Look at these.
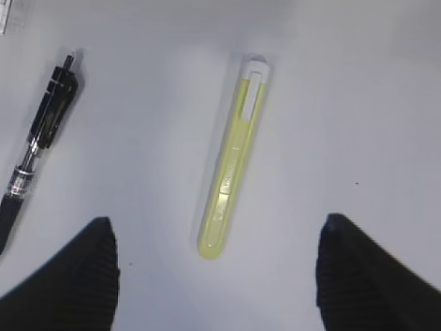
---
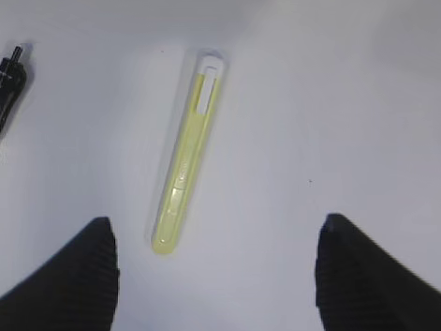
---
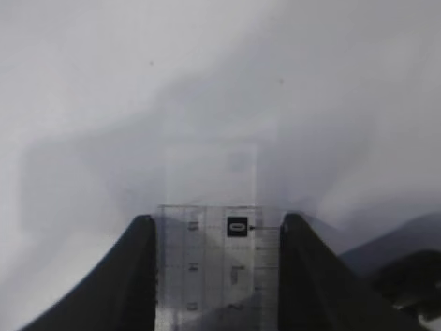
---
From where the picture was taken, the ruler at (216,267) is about 12.1 cm away.
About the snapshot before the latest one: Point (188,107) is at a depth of 27.8 cm.
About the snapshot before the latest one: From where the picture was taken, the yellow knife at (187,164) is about 28.4 cm away.
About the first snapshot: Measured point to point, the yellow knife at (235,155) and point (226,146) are 0.8 cm apart.
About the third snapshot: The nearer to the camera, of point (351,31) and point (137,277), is point (137,277).
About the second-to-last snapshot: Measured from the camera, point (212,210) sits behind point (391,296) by 21.7 cm.
